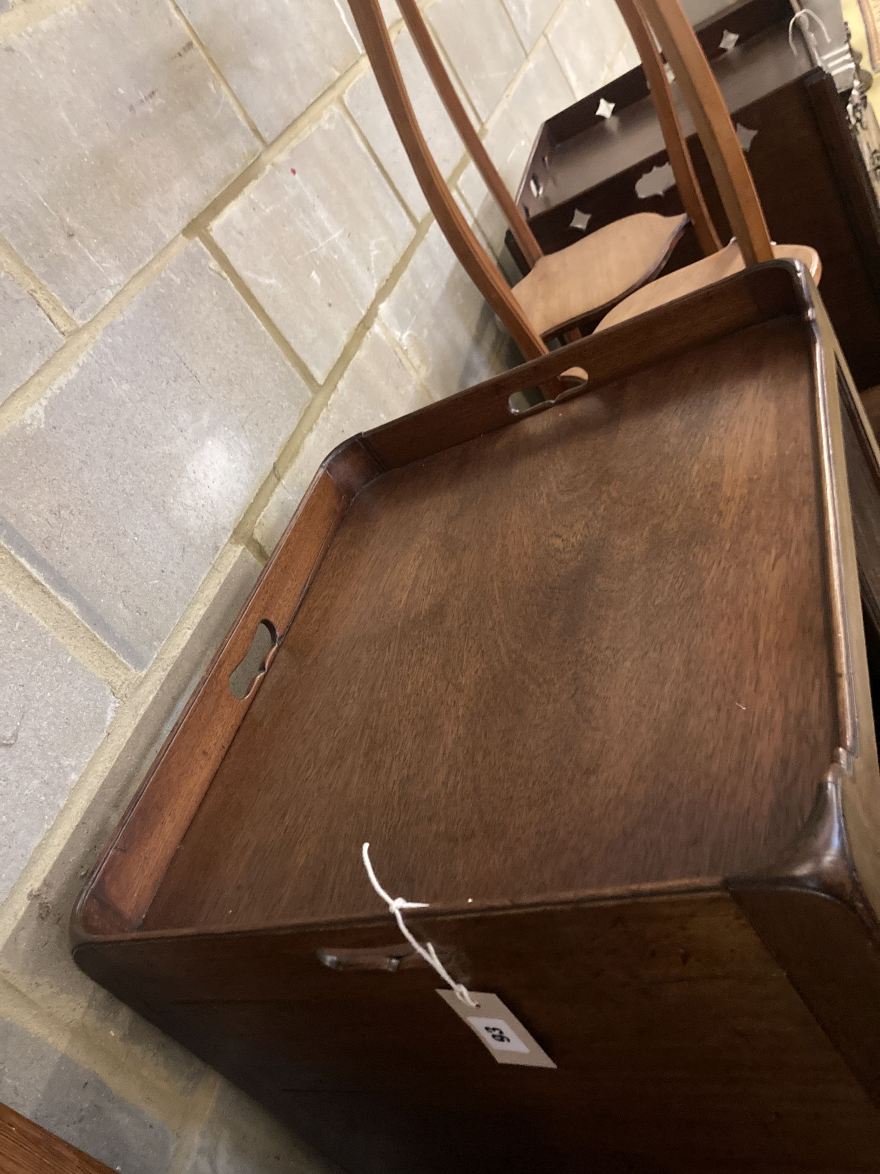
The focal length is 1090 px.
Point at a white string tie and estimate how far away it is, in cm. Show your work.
Pixel: (410, 937)
Opposite edges: (363, 849), (470, 1006)
Apparent span = sqrt((470 - 363)**2 + (1006 - 849)**2) = 190 px
True span ~ 7.5 cm
Distance = focal length * true span / apparent span = 1090 * 7.5 / 190 = 43.0 cm
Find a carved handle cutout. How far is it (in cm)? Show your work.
Pixel: (372, 958)
Opposite edges: (318, 958), (421, 958)
Apparent span = 421 - 318 = 103 px
True span ~ 4.2 cm
Distance = focal length * true span / apparent span = 1090 * 4.2 / 103 = 44.4 cm
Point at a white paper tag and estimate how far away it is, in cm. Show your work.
Pixel: (499, 1030)
Opposite edges: (444, 988), (554, 1067)
Apparent span = sqrt((554 - 444)**2 + (1067 - 988)**2) = 135 px
True span ~ 5.8 cm
Distance = focal length * true span / apparent span = 1090 * 5.8 / 135 = 46.8 cm
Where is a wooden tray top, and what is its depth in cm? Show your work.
Pixel: (546, 662)
Opposite edges: (142, 925), (813, 470)
Apparent span = sqrt((813 - 142)**2 + (925 - 470)**2) = 811 px
True span ~ 38.7 cm
Distance = focal length * true span / apparent span = 1090 * 38.7 / 811 = 52.0 cm
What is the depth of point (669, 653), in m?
0.471
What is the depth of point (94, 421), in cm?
64.6
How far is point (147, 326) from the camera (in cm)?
69.6
